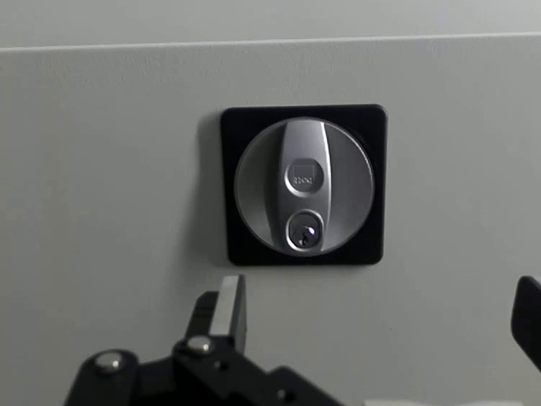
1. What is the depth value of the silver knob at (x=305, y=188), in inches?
10.7in.
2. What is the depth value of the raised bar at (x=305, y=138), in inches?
10.7in.
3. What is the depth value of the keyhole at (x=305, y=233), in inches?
10.9in.
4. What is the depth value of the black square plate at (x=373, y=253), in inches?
11.4in.
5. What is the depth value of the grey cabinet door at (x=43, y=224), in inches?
11.8in.
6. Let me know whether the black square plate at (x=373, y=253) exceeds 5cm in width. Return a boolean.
True
